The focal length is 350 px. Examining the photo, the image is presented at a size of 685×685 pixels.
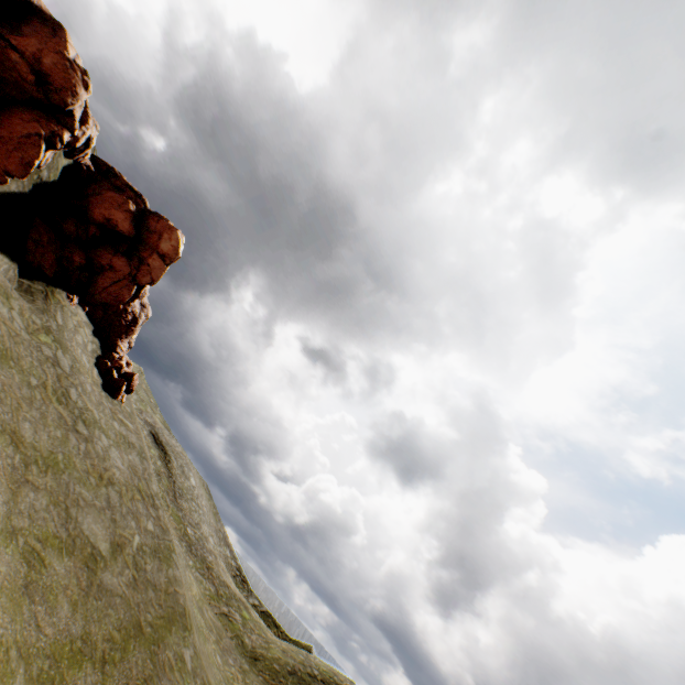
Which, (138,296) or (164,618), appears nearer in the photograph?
(164,618)

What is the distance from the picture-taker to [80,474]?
48.5ft

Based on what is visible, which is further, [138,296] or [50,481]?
[138,296]

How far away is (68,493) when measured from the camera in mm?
13477

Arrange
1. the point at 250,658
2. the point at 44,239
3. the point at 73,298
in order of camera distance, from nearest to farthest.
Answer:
the point at 44,239 < the point at 73,298 < the point at 250,658

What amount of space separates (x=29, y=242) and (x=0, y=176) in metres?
3.98

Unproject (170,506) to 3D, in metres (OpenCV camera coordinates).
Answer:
(-17.49, 16.56, 35.52)

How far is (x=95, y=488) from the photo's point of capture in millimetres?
15348

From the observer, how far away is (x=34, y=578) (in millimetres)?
10253

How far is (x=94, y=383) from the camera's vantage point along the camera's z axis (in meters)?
19.9

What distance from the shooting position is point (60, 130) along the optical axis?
1576cm

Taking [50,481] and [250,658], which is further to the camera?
[250,658]

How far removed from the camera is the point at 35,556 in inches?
420

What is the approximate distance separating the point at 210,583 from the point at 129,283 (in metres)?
27.6

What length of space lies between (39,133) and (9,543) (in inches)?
626

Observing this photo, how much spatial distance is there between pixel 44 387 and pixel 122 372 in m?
9.30

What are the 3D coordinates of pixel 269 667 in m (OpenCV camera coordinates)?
(-5.99, 26.43, 28.43)

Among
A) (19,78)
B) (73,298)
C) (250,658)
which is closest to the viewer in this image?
(19,78)

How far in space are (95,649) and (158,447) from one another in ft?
112

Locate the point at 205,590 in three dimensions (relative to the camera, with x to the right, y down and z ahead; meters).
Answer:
(-12.08, 21.81, 30.78)

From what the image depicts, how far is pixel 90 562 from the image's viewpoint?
1298 centimetres

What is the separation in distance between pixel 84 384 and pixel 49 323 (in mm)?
3426

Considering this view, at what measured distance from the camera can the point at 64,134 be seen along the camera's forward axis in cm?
1598
